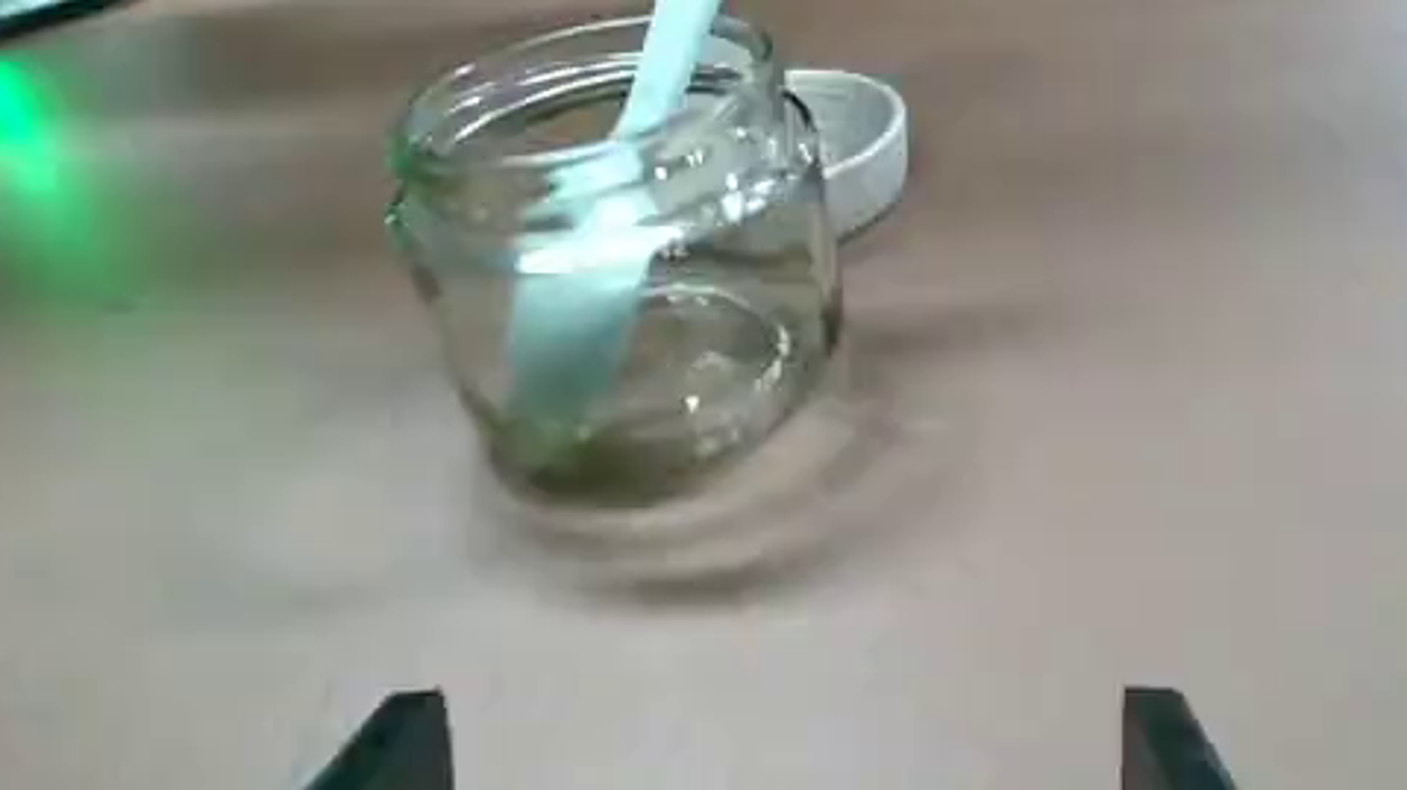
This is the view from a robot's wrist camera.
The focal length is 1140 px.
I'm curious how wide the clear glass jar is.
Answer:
Around 8.1 cm
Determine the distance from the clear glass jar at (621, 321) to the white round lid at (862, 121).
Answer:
Around 13.2 cm
